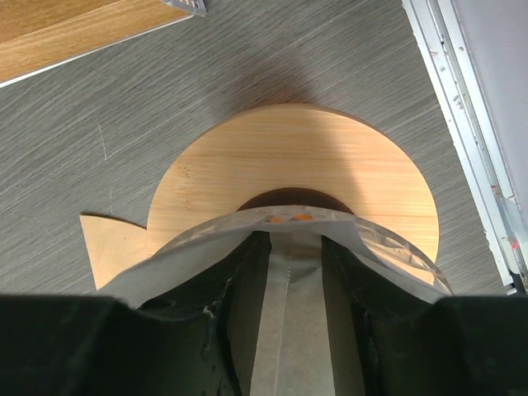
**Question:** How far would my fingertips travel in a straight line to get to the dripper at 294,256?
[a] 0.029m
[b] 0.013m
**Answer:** [b]

